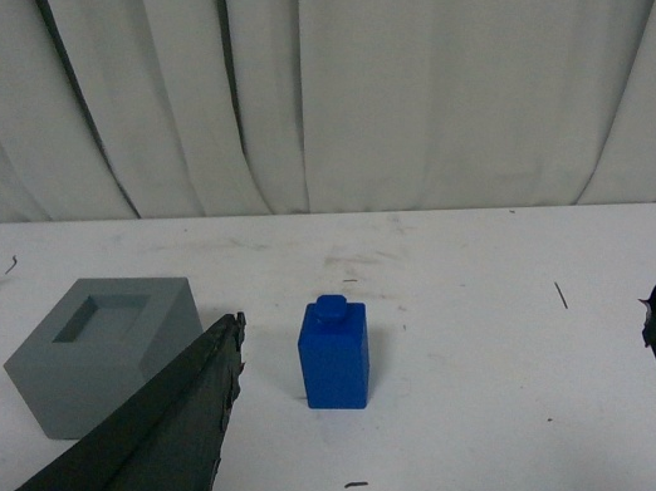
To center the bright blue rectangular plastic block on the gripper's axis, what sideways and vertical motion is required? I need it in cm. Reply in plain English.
Move 4.5 cm left and 18.9 cm down to align with the bright blue rectangular plastic block.
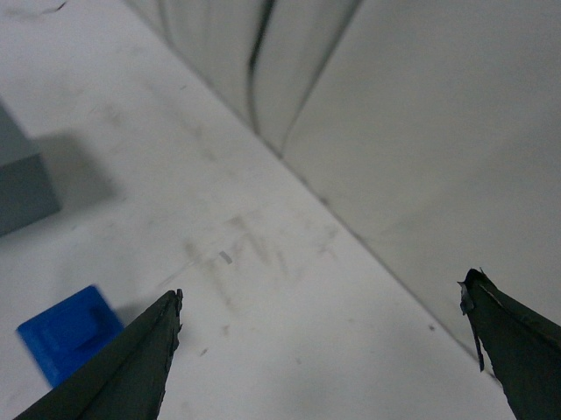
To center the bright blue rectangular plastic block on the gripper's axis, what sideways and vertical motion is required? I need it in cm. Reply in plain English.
Move 12.3 cm left and 7.9 cm down to align with the bright blue rectangular plastic block.
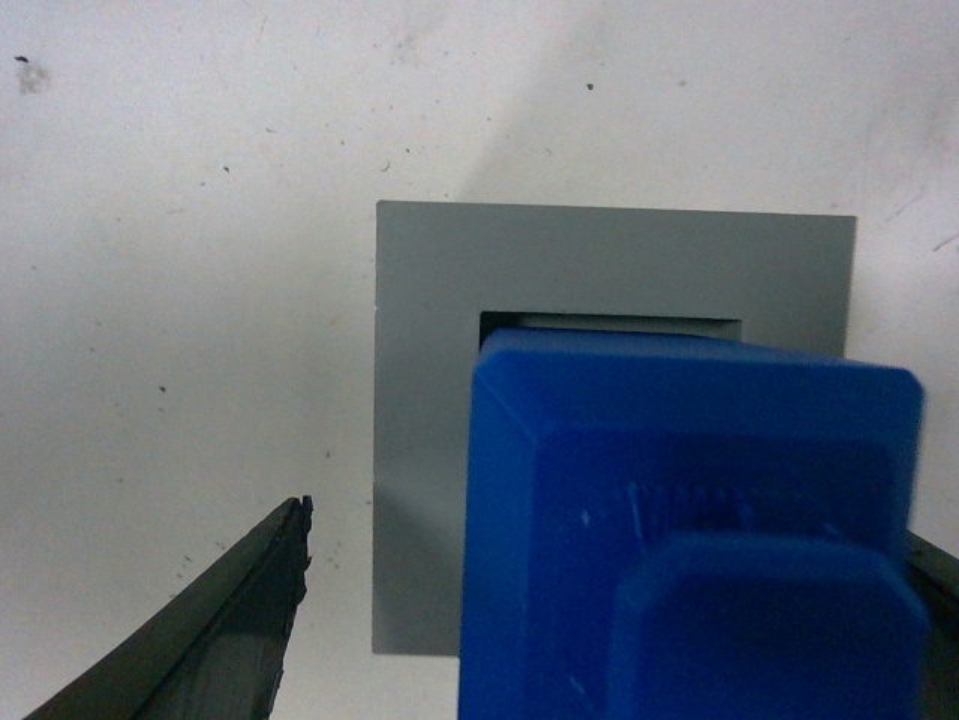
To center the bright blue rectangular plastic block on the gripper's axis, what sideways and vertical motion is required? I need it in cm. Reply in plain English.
Move 0.5 cm right and 3.5 cm up to align with the bright blue rectangular plastic block.
